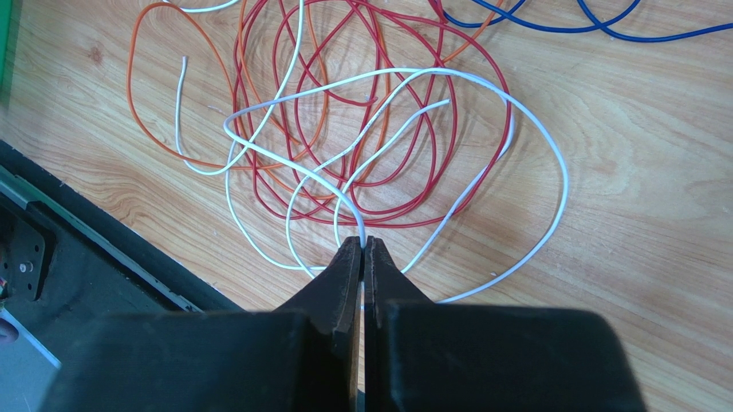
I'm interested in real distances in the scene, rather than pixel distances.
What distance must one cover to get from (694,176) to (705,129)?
1.9 centimetres

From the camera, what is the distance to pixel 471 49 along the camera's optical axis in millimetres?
182

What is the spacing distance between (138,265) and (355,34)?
0.255m

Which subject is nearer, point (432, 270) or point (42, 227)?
point (432, 270)

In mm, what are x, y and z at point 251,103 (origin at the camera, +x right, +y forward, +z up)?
(-71, 236, 65)

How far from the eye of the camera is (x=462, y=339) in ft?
0.106

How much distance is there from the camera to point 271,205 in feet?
0.776

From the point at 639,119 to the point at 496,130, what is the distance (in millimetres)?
58

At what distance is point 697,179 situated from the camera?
0.496 feet

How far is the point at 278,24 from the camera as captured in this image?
223mm

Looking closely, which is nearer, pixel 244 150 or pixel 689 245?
pixel 689 245

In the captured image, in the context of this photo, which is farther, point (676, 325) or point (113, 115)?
point (113, 115)

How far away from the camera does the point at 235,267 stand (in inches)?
9.95

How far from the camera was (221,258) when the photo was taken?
0.844 feet

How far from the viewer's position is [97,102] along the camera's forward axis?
0.965 ft

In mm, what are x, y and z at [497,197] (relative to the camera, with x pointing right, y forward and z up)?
(67, 183, 4)

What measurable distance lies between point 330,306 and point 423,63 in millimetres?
152
